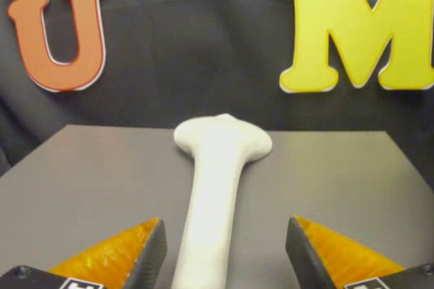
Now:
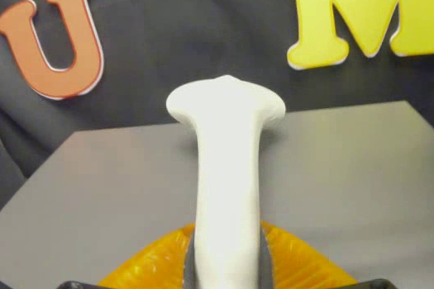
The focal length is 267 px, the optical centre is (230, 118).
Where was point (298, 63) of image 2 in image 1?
[289, 86]
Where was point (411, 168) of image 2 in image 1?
[380, 190]
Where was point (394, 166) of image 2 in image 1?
[364, 186]
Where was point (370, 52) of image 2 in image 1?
[358, 83]
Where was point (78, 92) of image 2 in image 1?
[75, 88]
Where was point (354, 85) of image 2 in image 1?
[339, 112]
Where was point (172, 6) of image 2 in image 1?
[179, 18]
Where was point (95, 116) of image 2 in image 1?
[87, 112]
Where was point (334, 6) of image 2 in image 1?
[330, 36]
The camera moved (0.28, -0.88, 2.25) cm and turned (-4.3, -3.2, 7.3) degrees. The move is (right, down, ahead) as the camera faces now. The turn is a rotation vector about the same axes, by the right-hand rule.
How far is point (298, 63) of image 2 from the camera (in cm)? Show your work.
In image 1: (289, 86)
Lens distortion: too large to triangulate
Depth ≈ 46.7 cm
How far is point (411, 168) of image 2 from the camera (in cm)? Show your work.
In image 1: (380, 190)
Lens distortion: too large to triangulate
Depth ≈ 20.8 cm
